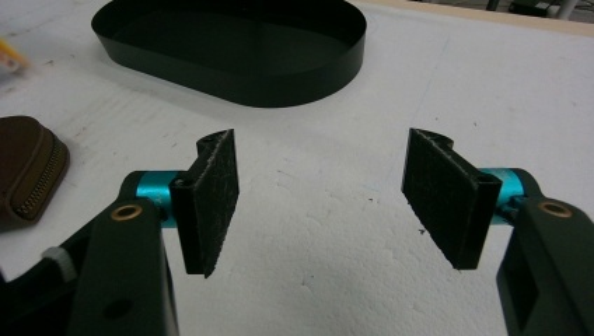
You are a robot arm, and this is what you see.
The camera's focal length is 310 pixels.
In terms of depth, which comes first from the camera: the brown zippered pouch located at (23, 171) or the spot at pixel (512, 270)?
the spot at pixel (512, 270)
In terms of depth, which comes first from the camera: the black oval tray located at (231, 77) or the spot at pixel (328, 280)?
the spot at pixel (328, 280)
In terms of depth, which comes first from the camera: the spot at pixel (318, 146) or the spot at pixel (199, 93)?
the spot at pixel (318, 146)
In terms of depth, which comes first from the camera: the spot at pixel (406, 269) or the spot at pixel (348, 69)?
the spot at pixel (406, 269)
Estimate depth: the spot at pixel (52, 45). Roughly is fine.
0.35 meters
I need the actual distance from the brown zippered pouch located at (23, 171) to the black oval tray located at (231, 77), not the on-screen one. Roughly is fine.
0.14 meters
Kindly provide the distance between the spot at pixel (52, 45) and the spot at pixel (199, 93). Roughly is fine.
0.23 meters
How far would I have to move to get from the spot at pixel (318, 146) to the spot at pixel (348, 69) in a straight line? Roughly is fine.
0.08 meters
